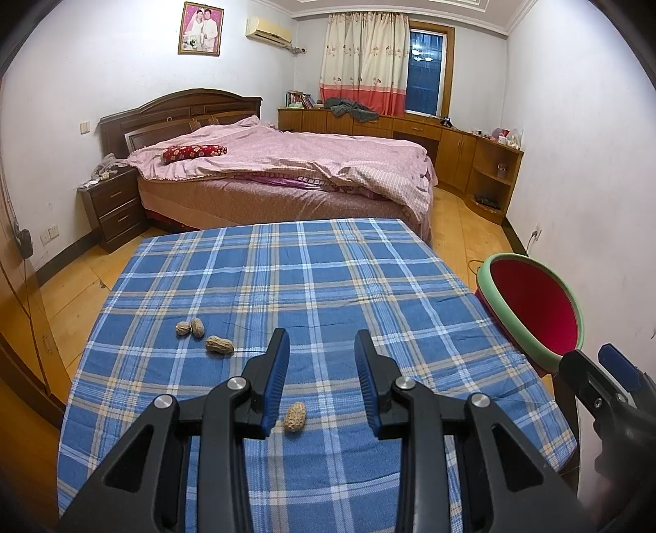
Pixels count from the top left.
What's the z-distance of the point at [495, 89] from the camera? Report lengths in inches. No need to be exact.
approx. 81 in
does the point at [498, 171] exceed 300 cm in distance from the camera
no
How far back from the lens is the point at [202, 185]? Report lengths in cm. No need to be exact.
approx. 115 cm
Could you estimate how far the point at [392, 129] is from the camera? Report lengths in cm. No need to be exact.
approx. 274 cm
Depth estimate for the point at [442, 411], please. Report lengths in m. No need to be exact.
approx. 0.07 m
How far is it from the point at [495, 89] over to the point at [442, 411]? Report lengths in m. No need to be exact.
approx. 3.82 m
